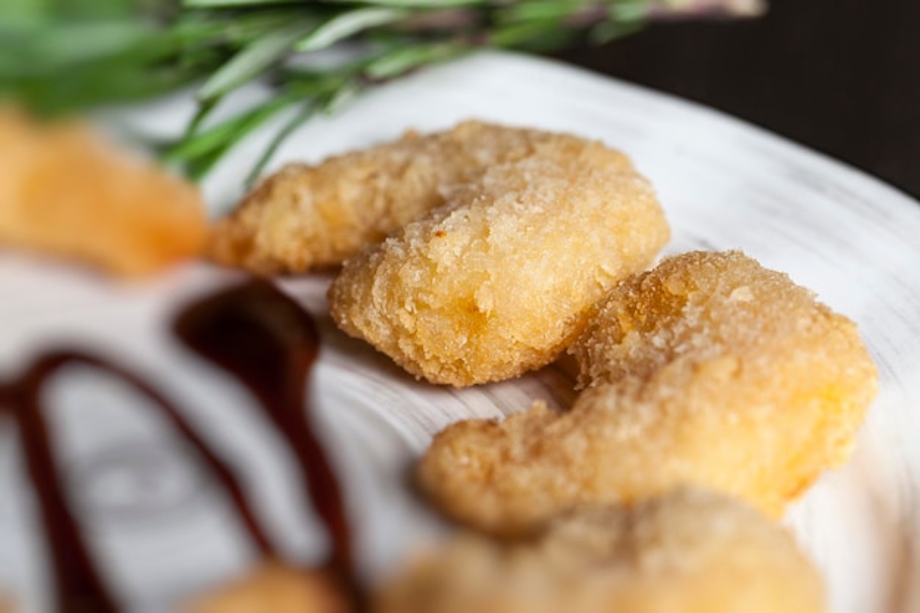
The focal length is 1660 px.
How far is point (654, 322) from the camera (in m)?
0.210
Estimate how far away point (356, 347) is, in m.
0.227
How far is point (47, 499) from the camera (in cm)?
14.8
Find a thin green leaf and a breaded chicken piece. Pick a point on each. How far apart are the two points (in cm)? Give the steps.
Thin green leaf: at (225, 131), depth ≈ 24.1 cm
Breaded chicken piece: at (673, 402), depth ≈ 19.3 cm
Gap in the image plane ≈ 6.9 cm
Depth gap = 24.1 - 19.3 = 4.8 cm
Straight-line distance = sqrt(gap in the image plane^2 + depth gap^2) = sqrt(6.9^2 + 4.8^2) = 8.4 cm
